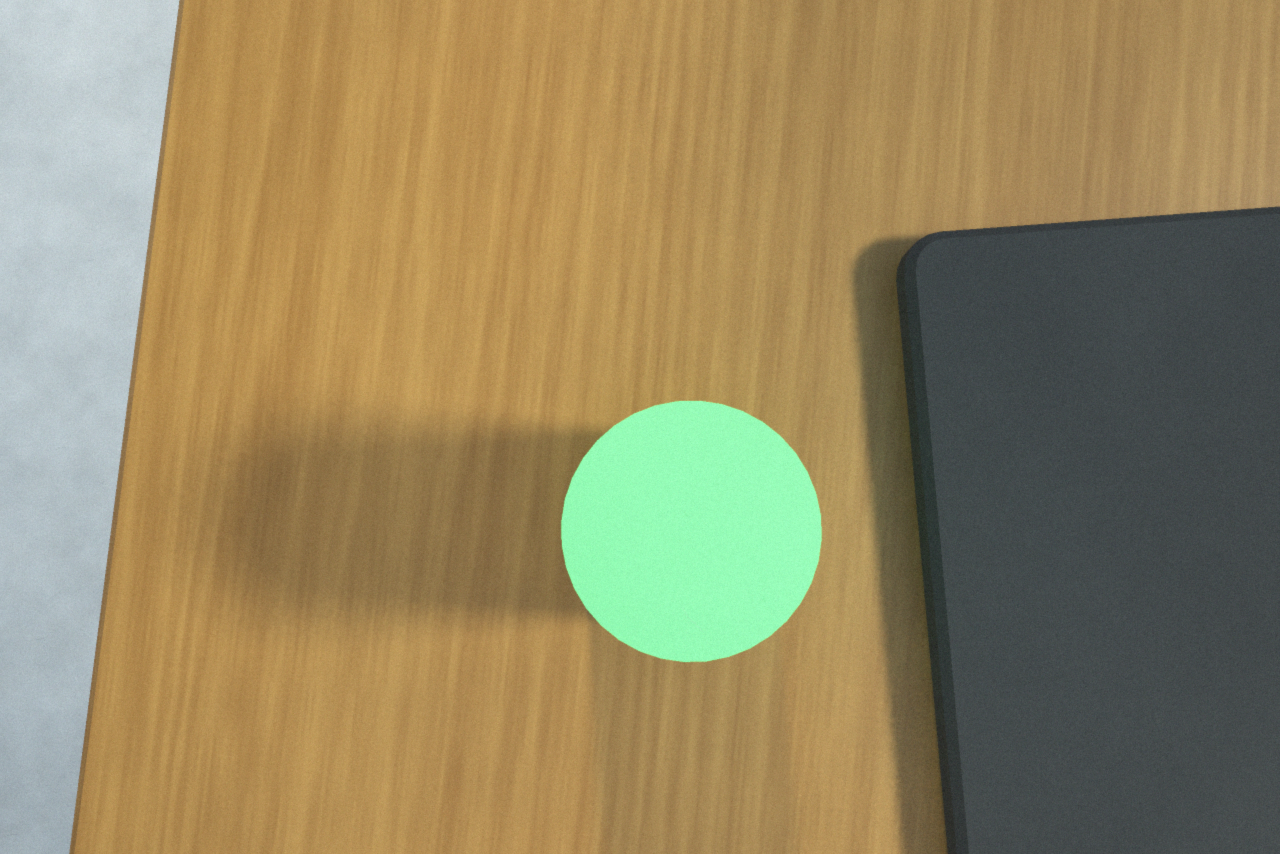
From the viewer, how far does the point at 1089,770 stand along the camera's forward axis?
24.5 centimetres

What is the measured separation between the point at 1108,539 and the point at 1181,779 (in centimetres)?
5.1

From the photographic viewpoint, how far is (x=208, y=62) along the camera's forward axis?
26.7 centimetres

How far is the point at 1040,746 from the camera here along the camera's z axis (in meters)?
0.24

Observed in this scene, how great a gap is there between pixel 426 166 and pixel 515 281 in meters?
0.03

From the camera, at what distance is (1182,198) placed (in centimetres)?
26.5

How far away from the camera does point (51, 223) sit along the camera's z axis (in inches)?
38.13

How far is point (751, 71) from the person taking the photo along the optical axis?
10.51 inches

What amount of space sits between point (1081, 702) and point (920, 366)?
0.250 ft

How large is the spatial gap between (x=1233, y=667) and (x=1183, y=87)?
126 mm

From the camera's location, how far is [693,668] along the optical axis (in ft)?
0.85

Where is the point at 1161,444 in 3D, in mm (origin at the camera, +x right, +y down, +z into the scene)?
(108, 4, 249)

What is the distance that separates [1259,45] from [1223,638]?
13.1cm

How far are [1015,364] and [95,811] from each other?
21.6 centimetres

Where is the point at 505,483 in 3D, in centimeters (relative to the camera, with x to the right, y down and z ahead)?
(-2.9, 1.2, 26.1)

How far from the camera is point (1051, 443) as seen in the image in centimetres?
24.9

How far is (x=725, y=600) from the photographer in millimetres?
185

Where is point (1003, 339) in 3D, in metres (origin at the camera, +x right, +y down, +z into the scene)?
(0.076, -0.018, 0.251)
